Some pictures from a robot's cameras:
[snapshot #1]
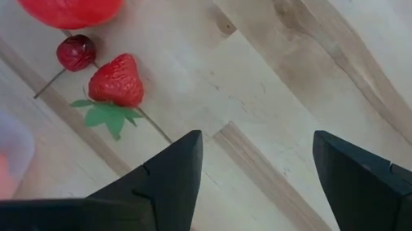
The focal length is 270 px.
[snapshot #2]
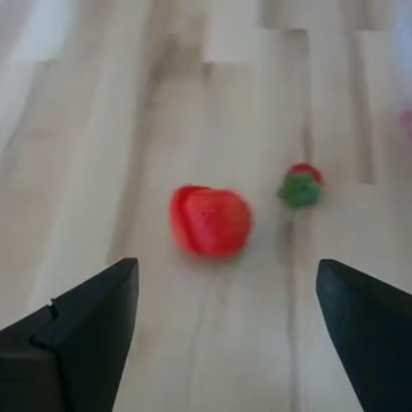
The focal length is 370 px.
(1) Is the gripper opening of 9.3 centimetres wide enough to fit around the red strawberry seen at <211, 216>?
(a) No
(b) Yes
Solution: (b)
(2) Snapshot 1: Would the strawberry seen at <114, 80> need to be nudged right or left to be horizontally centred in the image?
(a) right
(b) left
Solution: (a)
